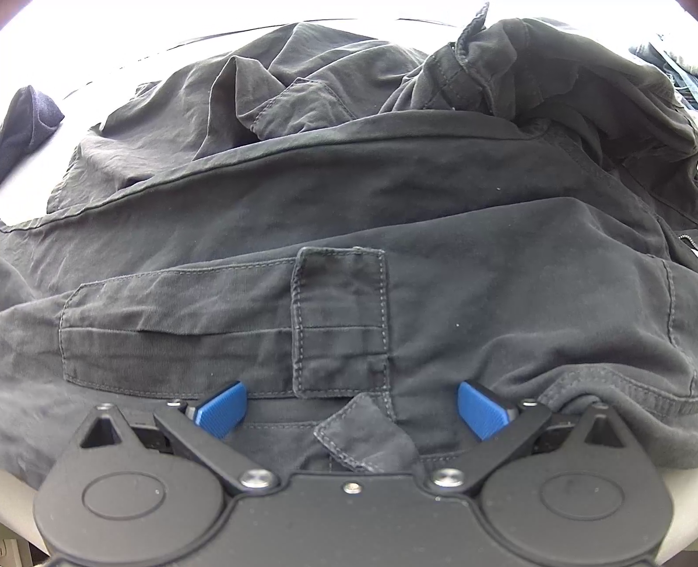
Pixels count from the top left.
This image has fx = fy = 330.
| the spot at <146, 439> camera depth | 71 mm. |
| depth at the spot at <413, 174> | 154 mm. |
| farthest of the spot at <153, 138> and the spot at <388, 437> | The spot at <153, 138>. |
